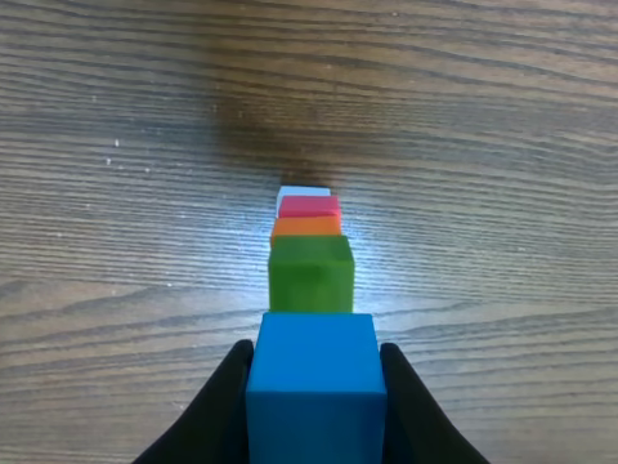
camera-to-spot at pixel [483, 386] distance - 25.6 centimeters
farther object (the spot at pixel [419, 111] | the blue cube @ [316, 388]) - The spot at pixel [419, 111]
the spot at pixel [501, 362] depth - 25.2 centimeters
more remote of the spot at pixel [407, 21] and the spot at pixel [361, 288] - The spot at pixel [361, 288]
